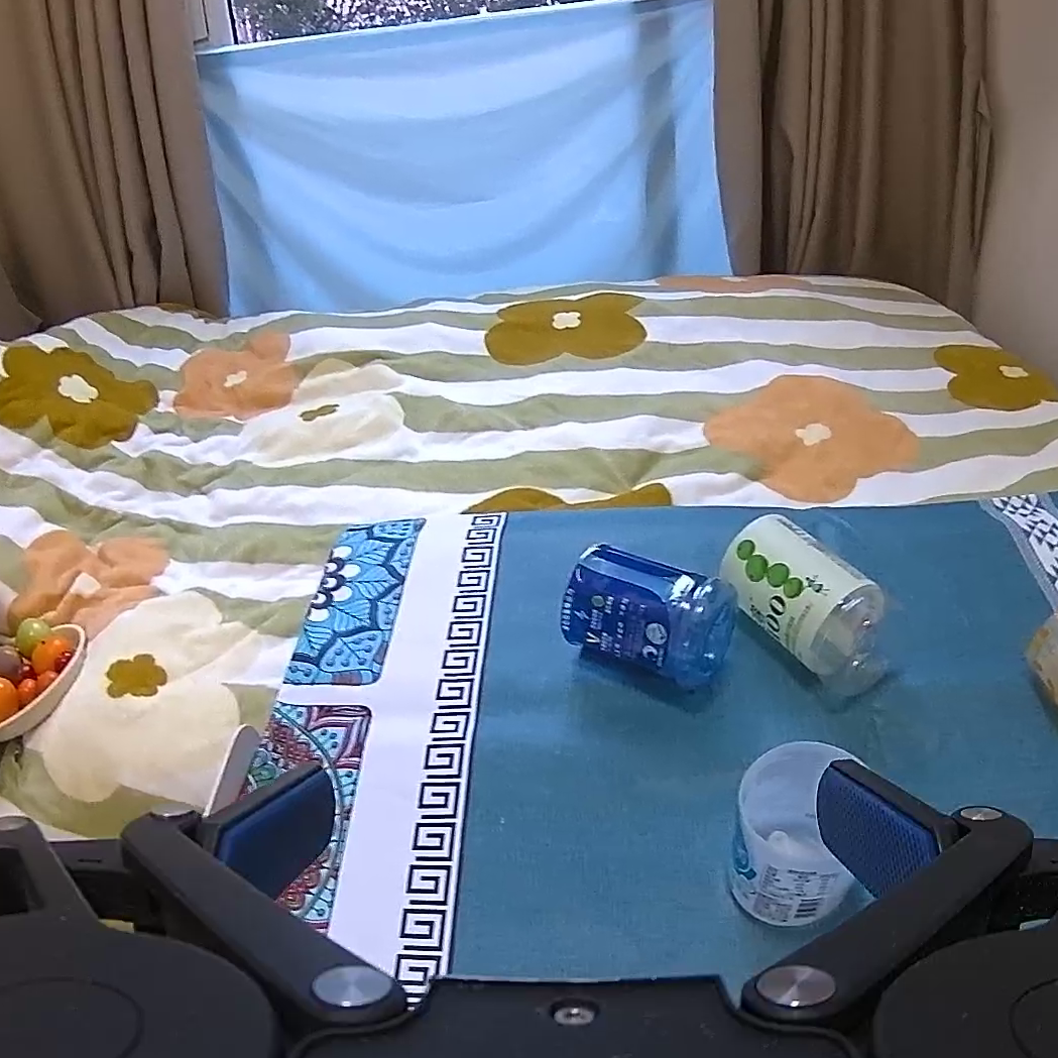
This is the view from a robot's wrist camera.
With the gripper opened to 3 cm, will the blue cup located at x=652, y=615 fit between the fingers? No.
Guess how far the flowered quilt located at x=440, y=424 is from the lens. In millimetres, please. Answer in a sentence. The flowered quilt located at x=440, y=424 sits 1039 mm from the camera.
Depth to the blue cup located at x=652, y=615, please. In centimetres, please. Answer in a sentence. The range from the camera to the blue cup located at x=652, y=615 is 40.8 cm.
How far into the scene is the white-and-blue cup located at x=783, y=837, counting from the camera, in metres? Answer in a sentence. The camera sees the white-and-blue cup located at x=783, y=837 at a depth of 0.292 m.
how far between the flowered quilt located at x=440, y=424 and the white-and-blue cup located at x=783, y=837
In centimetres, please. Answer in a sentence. A string stretched from the flowered quilt located at x=440, y=424 to the white-and-blue cup located at x=783, y=837 would measure 86.9 cm.
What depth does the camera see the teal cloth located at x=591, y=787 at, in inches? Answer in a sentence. From the viewpoint of this photo, the teal cloth located at x=591, y=787 is 15.6 in away.
